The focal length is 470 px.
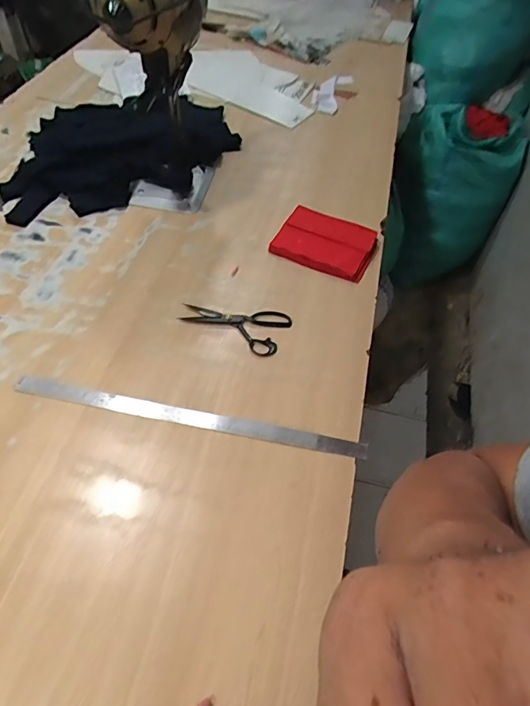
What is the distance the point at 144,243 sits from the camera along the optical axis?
1075mm

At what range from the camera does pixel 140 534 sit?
0.700 metres

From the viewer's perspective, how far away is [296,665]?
0.606 meters

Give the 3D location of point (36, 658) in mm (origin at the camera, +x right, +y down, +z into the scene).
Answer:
(-294, 393, 601)

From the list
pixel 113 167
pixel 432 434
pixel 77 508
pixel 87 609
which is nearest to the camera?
pixel 87 609

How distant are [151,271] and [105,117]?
66.9 centimetres

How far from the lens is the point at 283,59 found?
1.940 m

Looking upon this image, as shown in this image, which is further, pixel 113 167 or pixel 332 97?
pixel 332 97

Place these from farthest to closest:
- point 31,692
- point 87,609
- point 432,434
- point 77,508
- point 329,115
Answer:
1. point 432,434
2. point 329,115
3. point 77,508
4. point 87,609
5. point 31,692

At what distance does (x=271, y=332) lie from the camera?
0.937 metres

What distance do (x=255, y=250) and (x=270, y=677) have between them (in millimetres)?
807

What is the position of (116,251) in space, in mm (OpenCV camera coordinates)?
(-337, -231, 1058)

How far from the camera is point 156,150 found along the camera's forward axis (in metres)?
1.235

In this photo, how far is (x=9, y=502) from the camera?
714 mm

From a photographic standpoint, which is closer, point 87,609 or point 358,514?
point 87,609

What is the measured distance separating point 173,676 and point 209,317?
594mm

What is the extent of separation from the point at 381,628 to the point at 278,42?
2261 mm

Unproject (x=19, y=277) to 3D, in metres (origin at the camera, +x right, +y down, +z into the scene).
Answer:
(-0.517, -0.159, 0.981)

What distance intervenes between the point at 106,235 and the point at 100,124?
0.476 m

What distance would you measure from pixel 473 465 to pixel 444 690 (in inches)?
10.86

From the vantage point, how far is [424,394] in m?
1.817

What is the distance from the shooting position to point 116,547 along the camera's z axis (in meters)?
0.691

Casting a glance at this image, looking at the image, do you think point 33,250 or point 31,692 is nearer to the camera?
point 31,692
